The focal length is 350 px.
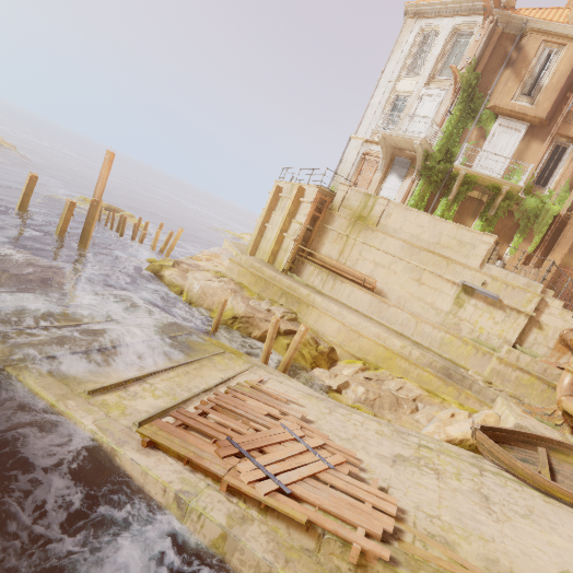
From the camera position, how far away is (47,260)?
17.7 metres

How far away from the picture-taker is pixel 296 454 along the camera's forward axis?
24.8 ft

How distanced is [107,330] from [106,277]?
8.40m

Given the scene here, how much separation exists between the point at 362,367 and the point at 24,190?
19.9 metres

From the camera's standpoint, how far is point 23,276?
13587 millimetres

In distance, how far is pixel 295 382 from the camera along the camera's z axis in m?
12.6

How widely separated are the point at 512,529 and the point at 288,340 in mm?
10386

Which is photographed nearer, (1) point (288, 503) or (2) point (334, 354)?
(1) point (288, 503)

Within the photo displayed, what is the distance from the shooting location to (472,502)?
7.65 meters

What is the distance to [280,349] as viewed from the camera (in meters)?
15.9

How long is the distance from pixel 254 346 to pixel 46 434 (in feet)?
31.4

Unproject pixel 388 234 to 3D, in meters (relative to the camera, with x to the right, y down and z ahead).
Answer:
(5.11, -2.51, 17.43)

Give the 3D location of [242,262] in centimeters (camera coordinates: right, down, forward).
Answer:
(-241, -123, 1962)

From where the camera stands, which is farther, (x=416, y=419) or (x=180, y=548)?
(x=416, y=419)

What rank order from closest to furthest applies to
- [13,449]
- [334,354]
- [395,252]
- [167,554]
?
1. [167,554]
2. [13,449]
3. [334,354]
4. [395,252]

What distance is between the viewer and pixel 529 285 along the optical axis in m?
14.3

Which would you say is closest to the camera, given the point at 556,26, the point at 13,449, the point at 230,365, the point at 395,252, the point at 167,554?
the point at 167,554

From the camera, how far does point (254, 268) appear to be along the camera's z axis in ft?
62.8

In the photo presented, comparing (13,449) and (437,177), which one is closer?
(13,449)

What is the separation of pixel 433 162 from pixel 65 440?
21.5 metres

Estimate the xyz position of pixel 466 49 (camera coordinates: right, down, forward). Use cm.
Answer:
(1048, -1363, 2097)

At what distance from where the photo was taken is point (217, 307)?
1734cm

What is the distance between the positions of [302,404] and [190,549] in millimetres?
5455
